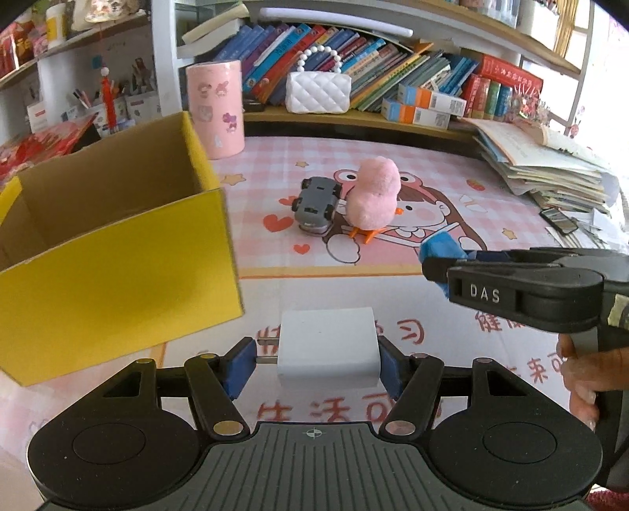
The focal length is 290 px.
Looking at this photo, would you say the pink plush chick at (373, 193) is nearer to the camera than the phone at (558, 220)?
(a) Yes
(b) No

(a)

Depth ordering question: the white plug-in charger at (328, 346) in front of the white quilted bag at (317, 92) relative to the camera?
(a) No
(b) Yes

(b)

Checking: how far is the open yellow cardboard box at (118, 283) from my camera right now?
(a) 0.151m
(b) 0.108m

(a)

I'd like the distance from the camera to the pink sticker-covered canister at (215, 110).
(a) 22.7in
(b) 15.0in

(b)

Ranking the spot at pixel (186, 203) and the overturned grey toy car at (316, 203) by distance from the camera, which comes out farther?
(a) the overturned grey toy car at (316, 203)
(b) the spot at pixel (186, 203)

(a)

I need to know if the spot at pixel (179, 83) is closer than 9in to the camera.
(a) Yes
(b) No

(b)

